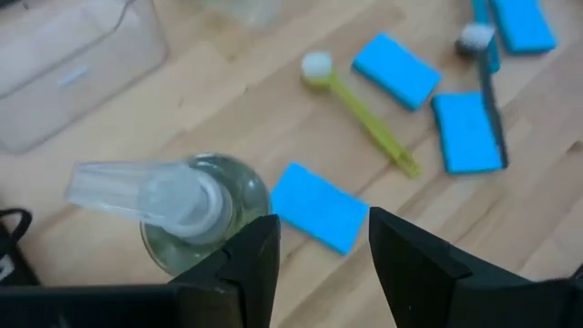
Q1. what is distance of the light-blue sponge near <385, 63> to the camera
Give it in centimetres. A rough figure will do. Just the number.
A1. 38

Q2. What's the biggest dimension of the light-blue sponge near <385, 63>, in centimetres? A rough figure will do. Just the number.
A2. 10

